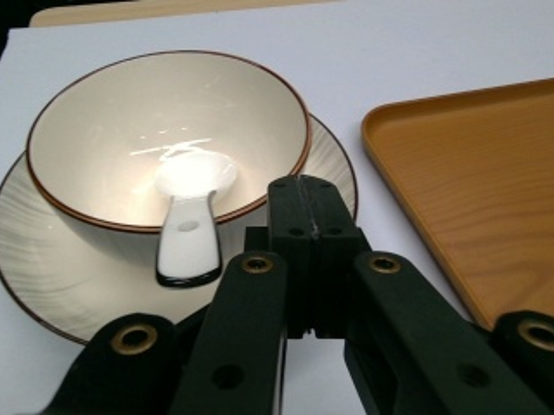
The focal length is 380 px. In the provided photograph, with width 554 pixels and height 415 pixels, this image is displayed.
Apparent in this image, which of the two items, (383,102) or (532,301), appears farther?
(383,102)

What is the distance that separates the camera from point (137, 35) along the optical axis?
1.164 feet

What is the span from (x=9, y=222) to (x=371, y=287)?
0.590ft

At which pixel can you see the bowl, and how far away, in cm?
(167, 139), 20.1 cm

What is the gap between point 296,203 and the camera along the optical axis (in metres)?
0.100

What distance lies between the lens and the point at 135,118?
193 millimetres

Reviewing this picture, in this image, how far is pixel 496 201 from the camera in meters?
0.222

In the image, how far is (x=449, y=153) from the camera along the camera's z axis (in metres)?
0.248

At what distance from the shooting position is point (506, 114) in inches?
11.00

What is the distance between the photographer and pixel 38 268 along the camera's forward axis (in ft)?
0.551

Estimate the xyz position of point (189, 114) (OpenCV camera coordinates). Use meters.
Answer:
(-0.047, -0.050, 0.202)

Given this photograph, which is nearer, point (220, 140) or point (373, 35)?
point (220, 140)

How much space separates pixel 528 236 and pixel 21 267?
25.6cm

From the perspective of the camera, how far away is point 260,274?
7.2 cm

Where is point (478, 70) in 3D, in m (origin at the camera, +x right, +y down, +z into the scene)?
(0.177, -0.121, 0.329)

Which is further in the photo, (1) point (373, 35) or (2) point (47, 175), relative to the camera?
(1) point (373, 35)

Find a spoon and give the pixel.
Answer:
[191, 227]

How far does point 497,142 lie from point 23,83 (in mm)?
364

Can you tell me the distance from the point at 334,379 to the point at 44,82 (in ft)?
1.025
